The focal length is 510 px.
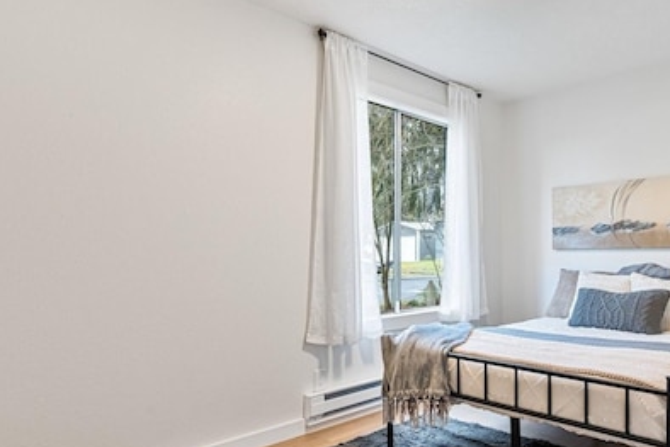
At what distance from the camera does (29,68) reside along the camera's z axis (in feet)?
7.90

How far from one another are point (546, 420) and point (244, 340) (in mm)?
1667

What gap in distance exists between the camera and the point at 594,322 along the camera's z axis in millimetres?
2944

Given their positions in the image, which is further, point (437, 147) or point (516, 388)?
point (437, 147)

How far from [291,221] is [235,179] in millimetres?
409

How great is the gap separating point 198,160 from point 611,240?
3.02 meters

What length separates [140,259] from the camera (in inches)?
103

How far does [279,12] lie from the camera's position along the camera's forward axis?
314cm

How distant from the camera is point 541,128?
14.2ft

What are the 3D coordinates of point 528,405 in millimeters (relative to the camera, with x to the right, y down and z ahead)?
(843, 797, 2075)

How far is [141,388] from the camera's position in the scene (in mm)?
2574

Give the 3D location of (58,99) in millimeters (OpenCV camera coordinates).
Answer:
(-1159, -519, 2460)

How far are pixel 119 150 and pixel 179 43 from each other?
64 centimetres

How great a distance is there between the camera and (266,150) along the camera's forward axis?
307 cm

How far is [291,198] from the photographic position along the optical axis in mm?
3139

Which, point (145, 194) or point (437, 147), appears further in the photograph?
point (437, 147)

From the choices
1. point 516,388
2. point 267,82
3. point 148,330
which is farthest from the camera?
point 267,82

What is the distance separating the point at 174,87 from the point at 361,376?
2055mm

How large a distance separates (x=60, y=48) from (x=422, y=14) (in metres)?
1.82

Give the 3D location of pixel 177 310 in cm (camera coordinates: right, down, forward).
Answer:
(-77, 45, 271)

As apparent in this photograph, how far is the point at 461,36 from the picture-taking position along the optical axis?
10.7 ft

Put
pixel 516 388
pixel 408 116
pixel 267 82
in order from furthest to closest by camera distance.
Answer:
1. pixel 408 116
2. pixel 267 82
3. pixel 516 388
